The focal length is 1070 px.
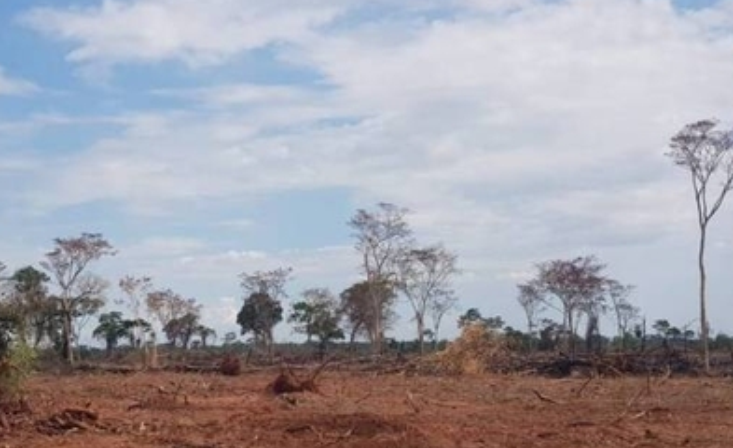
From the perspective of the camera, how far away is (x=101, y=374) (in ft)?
108

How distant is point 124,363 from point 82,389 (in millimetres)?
21944

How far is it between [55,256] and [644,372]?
1014 inches

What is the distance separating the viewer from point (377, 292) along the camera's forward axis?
53782mm

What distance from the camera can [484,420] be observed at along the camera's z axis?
1632cm

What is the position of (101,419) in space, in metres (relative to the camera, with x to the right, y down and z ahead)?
(-3.61, 2.66, 14.34)

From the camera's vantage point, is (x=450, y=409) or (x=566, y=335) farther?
(x=566, y=335)

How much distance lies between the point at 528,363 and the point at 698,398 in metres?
14.7

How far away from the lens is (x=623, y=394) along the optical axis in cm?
2207

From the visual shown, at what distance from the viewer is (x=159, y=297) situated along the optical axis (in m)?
52.8

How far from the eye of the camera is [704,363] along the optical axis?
108 ft

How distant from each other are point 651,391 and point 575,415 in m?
6.33

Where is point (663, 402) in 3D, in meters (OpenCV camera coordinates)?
(5.40, 3.26, 19.90)

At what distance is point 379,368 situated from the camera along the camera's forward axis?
3574 cm

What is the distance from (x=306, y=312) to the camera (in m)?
57.8

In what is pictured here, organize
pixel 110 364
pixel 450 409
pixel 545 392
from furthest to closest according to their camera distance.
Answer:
pixel 110 364, pixel 545 392, pixel 450 409

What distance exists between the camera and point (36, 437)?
12.6 meters

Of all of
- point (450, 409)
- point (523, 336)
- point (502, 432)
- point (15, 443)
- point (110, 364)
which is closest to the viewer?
point (15, 443)

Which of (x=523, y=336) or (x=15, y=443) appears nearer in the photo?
(x=15, y=443)

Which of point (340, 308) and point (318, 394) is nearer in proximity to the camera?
point (318, 394)

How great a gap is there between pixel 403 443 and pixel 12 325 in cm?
844

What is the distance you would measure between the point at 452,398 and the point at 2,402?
972 centimetres

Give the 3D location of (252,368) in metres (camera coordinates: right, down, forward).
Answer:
(-3.95, 5.03, 36.89)
